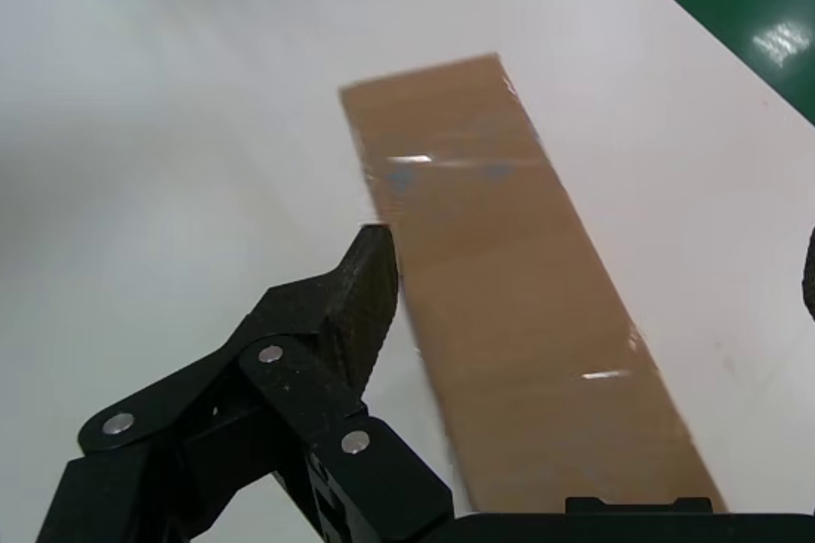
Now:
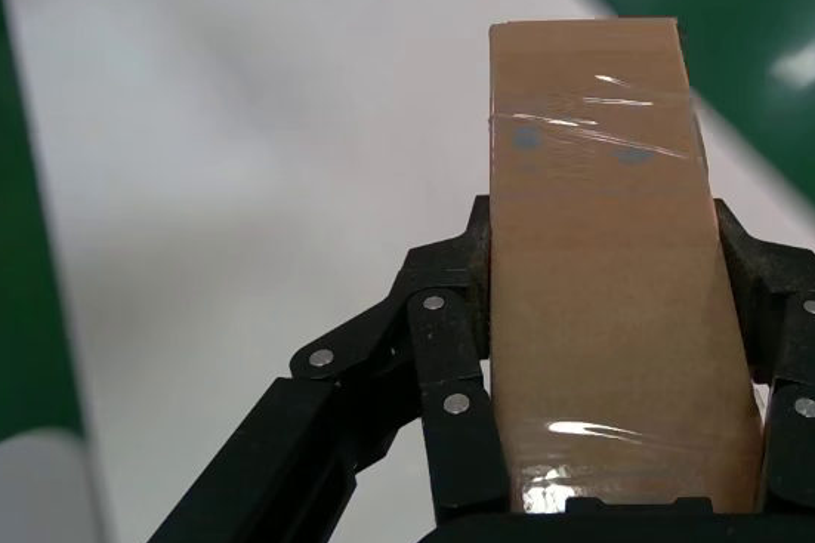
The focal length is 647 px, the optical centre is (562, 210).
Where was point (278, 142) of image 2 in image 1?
[235, 27]
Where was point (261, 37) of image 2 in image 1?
out of view
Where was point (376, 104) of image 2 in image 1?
out of view
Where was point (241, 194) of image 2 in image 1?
[191, 80]
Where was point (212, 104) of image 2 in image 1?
out of view
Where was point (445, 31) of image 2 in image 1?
out of view
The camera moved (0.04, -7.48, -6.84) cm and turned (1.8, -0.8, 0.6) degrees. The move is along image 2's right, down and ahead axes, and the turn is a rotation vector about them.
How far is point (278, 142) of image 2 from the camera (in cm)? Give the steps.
In image 1: (235, 27)
Lens distortion: small
With the camera's turn undone = (235, 27) rotated by (-1.8, 0.8, -0.6) degrees = (247, 53)
Parallax in y = 53 − 142 = -89 px
Pixels from centre = 53 − 210 = -157 px
Depth = (focal length × move down − pixels from centre × move ahead) / parallax = (647 × (-7.48) − (-157) × (-6.84)) / (-89) = (-4839.56 − 1073.88) / (-89) = -5913.44 / (-89) = 66.4 cm
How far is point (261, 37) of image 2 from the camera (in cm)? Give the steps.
In image 1: out of view, so can't triangulate
Depth by eye ≈ 75.1 cm
